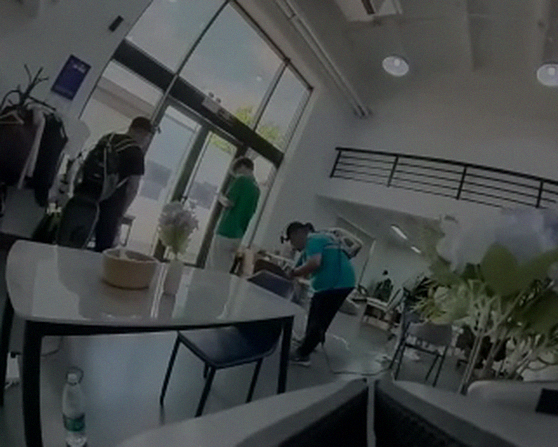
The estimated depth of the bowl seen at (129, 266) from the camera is eighty-five centimetres.
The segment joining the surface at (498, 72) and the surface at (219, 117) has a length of five hundred seventy-two centimetres.
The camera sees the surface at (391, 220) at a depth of five hundred fourteen centimetres.
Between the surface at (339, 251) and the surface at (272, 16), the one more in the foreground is the surface at (339, 251).
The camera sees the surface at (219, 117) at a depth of four hundred fifty-three centimetres.
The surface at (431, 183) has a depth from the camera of four hundred sixty-four centimetres.
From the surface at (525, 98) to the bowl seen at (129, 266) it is six hundred sixty-two centimetres.
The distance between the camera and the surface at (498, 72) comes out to three hundred ninety-six centimetres.
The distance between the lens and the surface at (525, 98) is three hundred fifty-eight centimetres.
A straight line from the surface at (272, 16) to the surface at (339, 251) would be four hundred forty-four centimetres long.
